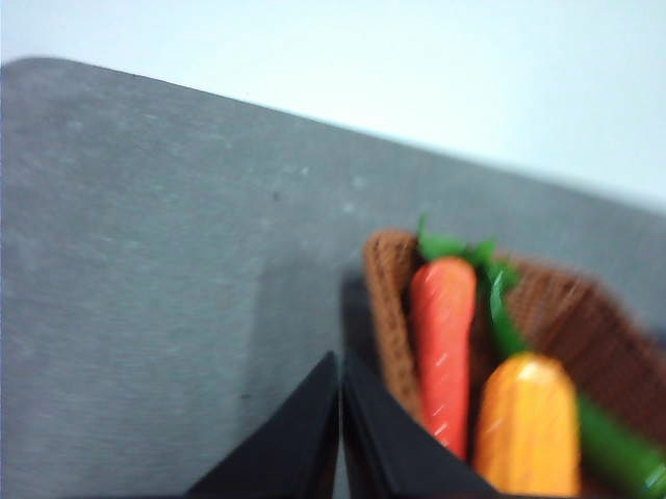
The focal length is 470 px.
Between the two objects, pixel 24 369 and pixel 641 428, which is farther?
pixel 641 428

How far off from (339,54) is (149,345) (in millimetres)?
528

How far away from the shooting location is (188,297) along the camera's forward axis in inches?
12.61

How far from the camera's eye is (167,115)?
58.0cm

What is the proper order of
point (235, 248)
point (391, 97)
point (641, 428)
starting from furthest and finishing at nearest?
point (391, 97) → point (235, 248) → point (641, 428)

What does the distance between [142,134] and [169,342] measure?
314 millimetres

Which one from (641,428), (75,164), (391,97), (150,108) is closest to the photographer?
(641,428)

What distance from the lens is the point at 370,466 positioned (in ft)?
0.249

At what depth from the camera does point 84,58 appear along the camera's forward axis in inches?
25.55

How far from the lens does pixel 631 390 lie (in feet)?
0.997

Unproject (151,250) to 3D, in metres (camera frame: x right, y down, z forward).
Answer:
(-0.144, 0.001, 0.351)

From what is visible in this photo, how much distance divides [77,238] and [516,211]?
517 mm

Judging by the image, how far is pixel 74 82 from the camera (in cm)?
58.9

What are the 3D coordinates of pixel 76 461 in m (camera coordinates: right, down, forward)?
(-0.120, 0.095, 0.212)

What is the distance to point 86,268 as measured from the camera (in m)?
0.315

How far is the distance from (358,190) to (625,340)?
31.5cm

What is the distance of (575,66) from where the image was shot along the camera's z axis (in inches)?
27.89

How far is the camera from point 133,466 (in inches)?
8.57

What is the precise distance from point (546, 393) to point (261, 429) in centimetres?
20.7

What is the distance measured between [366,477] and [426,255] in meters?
0.248

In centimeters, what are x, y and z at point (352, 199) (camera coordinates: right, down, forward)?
(0.7, -5.5, 52.5)

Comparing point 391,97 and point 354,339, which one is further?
point 391,97
